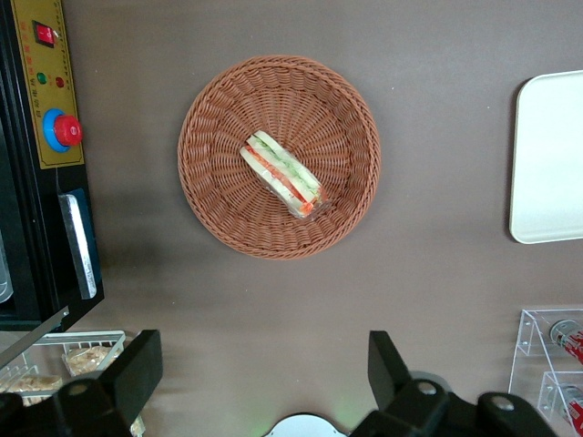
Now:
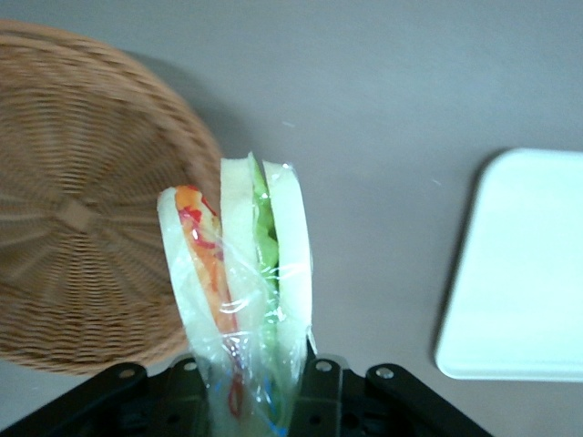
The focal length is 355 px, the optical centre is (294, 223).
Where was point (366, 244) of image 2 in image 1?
[450, 156]
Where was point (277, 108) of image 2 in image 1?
[386, 80]
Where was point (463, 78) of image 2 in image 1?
[494, 42]
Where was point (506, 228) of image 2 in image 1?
[541, 130]
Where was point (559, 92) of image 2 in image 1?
[558, 37]
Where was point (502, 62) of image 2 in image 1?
[517, 27]
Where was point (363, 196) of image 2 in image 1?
[444, 124]
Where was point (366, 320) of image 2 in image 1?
[458, 210]
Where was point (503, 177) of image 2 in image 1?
[532, 97]
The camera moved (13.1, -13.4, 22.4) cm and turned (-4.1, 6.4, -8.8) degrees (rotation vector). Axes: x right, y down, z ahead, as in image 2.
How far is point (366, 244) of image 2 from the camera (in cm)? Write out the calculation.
In image 1: (450, 156)
Lens distortion: small
With the camera's turn undone = (450, 156) rotated by (4.1, -6.4, 8.8) degrees = (416, 154)
Parallax in y = 154 - 244 = -90 px
Pixels from centre = 154 - 223 = -69 px
Depth = (focal length * move down - pixels from centre * move ahead) / parallax = (355 * (-13.4) - (-69) * 22.4) / (-90) = (-4757 - (-1545.6)) / (-90) = -3211.4 / (-90) = 35.7 cm
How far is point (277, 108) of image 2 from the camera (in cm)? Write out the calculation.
In image 1: (386, 80)
Lens distortion: small
With the camera's turn undone = (386, 80) rotated by (4.1, -6.4, 8.8) degrees = (370, 67)
Parallax in x = 370 - 277 = 93 px
Pixels from centre = 370 - 294 = 76 px
Depth = (focal length * move right - pixels from centre * move ahead) / parallax = (355 * 13.1 - 76 * 22.4) / 93 = (4650.5 - 1702.4) / 93 = 2948.1 / 93 = 31.7 cm
